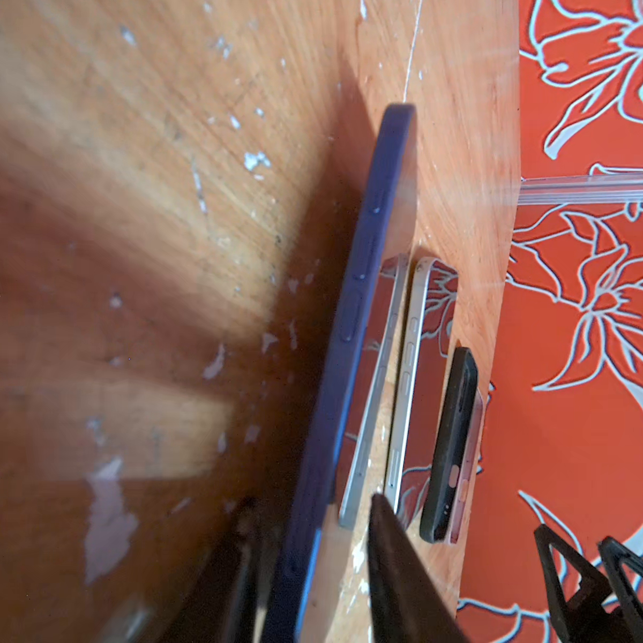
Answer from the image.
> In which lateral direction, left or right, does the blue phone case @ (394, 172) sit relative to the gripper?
right
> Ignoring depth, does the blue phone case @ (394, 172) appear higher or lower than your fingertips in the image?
higher
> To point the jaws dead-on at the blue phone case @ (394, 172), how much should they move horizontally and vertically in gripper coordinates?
right by 0.023 m; up by 0.076 m
